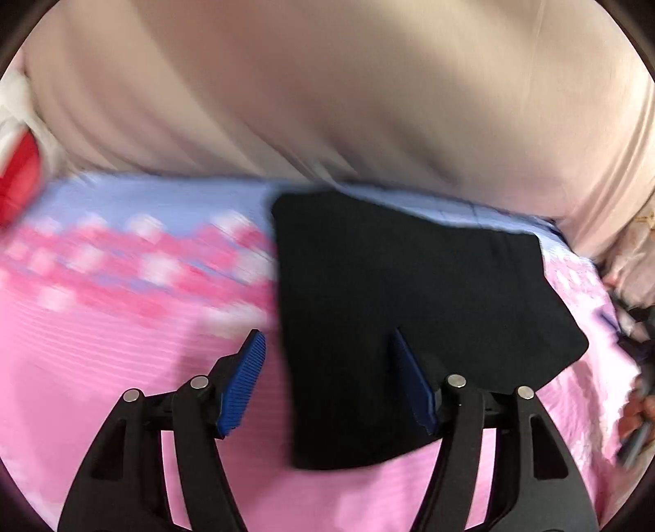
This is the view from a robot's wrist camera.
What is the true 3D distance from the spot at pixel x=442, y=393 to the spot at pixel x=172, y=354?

15.1 cm

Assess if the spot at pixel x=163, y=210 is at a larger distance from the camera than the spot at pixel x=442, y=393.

Yes

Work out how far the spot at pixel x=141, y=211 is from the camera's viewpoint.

22.0 cm

